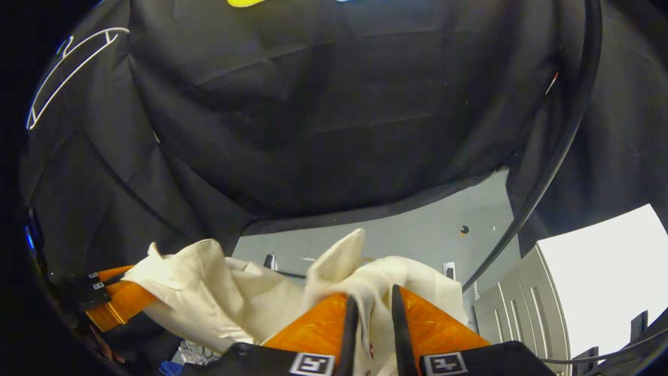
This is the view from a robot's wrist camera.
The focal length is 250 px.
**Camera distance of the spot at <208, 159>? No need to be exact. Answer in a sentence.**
The camera is 98 cm from the spot at <208, 159>.

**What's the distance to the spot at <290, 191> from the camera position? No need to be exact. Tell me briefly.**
Roughly 115 cm.

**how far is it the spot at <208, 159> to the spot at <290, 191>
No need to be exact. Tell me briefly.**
Looks like 44 cm.

